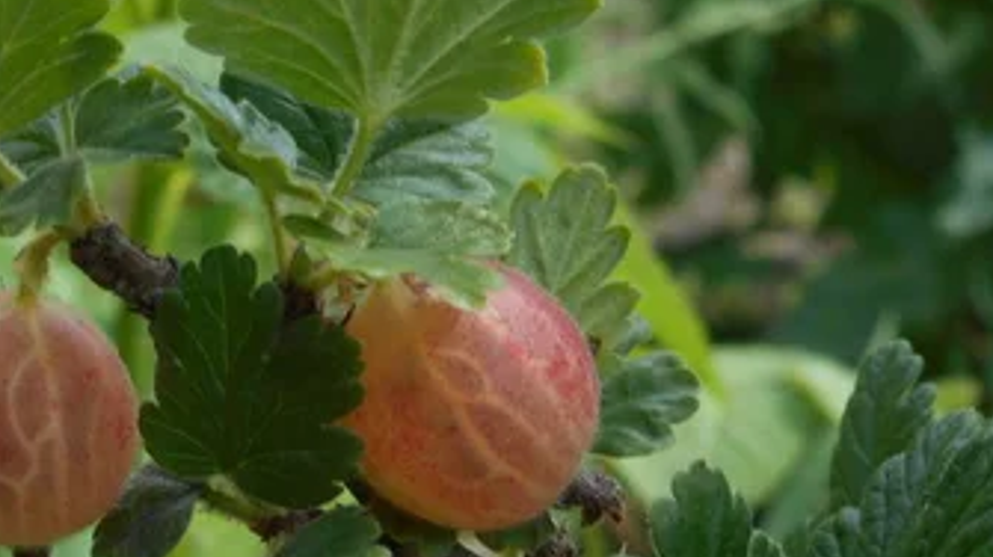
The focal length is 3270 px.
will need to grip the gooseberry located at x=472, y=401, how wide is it 1.8 centimeters
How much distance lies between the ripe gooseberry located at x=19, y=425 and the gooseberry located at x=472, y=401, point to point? 3.1 centimeters
